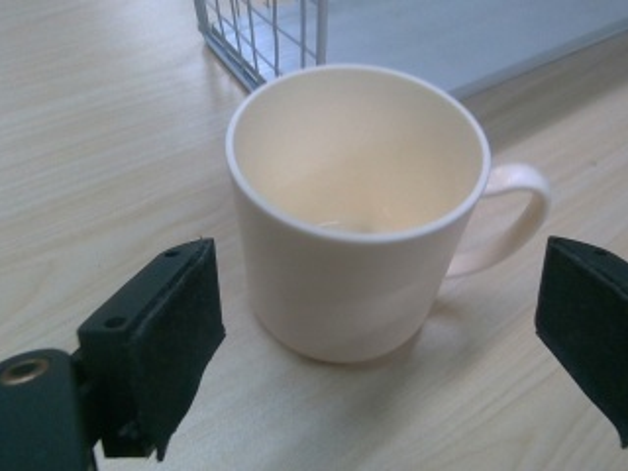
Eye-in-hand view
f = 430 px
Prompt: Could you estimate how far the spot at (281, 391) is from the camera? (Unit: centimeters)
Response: The spot at (281, 391) sits about 17.5 centimeters away.

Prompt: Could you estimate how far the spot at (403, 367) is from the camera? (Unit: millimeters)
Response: The camera is 182 millimeters from the spot at (403, 367).

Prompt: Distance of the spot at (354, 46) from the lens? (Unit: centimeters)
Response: Roughly 30.3 centimeters.

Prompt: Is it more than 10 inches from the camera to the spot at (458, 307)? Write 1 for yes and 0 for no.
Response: 0

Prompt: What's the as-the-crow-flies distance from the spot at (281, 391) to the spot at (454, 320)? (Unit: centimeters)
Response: Estimated: 8.5 centimeters.

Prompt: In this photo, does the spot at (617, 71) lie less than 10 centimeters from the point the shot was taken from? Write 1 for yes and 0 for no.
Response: 0

